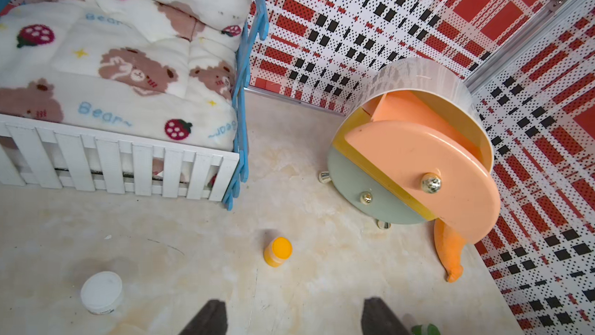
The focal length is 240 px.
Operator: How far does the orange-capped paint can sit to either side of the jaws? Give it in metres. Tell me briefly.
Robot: Looks like 0.020 m to the left.
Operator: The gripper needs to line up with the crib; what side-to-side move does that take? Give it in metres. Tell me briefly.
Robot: It comes to 0.290 m to the left.
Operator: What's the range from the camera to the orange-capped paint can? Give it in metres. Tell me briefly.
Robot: About 0.340 m from the camera.
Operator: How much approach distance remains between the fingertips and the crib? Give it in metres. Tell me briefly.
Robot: Something like 0.178 m.
